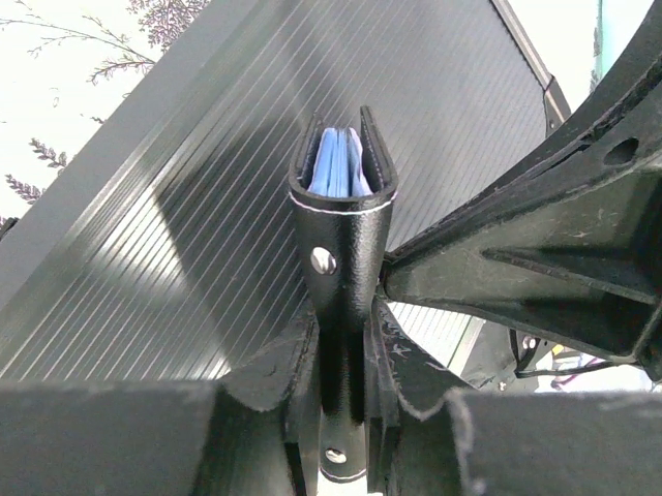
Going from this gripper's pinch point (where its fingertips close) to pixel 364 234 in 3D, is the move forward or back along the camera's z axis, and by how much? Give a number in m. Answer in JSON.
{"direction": "back", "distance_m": 0.055}

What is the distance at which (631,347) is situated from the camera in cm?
12.7

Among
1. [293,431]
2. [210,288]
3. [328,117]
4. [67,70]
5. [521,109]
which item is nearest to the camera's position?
[293,431]

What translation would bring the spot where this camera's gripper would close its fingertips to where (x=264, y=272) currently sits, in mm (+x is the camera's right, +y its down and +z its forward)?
(-31, -11, 21)

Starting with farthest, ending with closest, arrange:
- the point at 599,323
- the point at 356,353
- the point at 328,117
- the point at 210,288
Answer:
the point at 328,117 → the point at 210,288 → the point at 599,323 → the point at 356,353

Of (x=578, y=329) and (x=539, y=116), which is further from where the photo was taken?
(x=539, y=116)

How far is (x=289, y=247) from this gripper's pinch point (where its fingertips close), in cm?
4.0

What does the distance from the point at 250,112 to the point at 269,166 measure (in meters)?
0.021

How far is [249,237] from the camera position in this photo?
16.6cm

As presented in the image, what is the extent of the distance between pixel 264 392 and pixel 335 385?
1.87 inches

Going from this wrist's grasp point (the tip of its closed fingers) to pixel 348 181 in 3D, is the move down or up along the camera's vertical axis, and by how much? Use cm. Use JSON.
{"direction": "up", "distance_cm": 3.5}

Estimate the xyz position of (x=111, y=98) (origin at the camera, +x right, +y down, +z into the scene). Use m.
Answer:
(-0.110, -0.075, 0.228)

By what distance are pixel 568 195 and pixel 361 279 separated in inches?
2.36

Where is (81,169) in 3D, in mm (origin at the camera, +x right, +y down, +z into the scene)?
(-77, -24, 141)

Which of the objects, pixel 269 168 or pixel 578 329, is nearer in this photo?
pixel 578 329

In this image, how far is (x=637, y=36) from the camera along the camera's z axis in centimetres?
11.9

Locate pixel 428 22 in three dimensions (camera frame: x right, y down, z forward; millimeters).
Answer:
(47, -107, 209)

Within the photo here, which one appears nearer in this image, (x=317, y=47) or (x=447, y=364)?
(x=317, y=47)

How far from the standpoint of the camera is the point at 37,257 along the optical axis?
0.433 feet

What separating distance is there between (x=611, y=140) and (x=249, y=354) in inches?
5.36

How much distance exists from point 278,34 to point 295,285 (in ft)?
0.314

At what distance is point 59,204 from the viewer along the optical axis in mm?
137

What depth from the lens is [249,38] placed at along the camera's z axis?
16.2cm

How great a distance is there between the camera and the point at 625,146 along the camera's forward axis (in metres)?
0.107

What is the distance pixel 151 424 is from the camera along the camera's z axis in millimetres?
32

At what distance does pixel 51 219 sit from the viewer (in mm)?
136

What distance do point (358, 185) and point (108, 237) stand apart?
0.284ft
